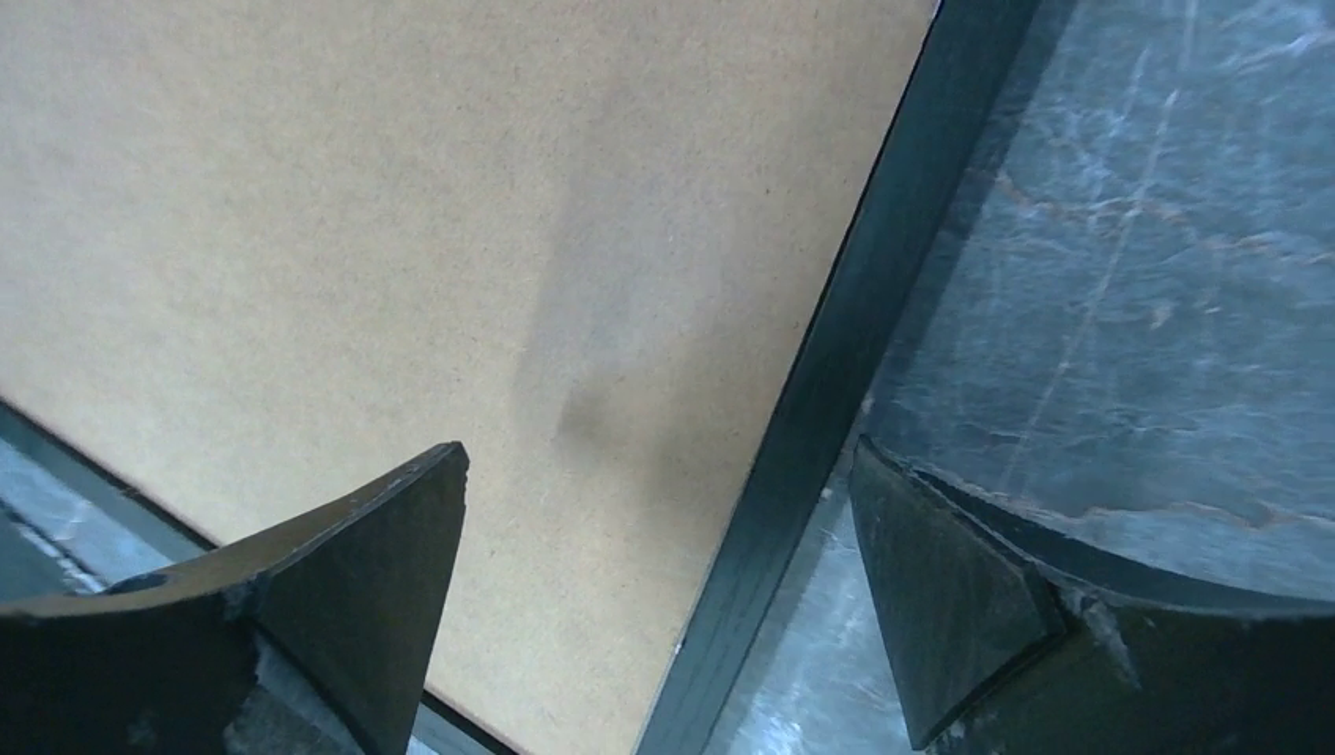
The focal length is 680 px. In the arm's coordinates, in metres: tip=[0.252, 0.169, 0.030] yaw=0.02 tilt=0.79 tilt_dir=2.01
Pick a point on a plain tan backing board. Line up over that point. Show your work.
Plain tan backing board: pixel (395, 227)
Spot straight below the gripper: (680, 440)
Gap right in the image ~ -0.081 m
Gap up in the image ~ 0.051 m
Image right, in the arm's axes = (cos(yaw), sin(yaw)) = (cos(0.02), sin(0.02)) = (1.000, 0.020)
Image up, in the arm's axes = (-sin(yaw), cos(yaw)) = (-0.020, 1.000)
Move = gap right * image right + gap up * image up = -0.081 * (1.000, 0.020) + 0.051 * (-0.020, 1.000) = (-0.082, 0.049) m
New position = tip + move = (0.252, 0.169) + (-0.082, 0.049) = (0.170, 0.218) m
Distance to move = sqrt((-0.082)**2 + 0.049**2) = 0.096 m
Lined up to begin with (within 0.02 m)? 0.096 >= 0.02, so no
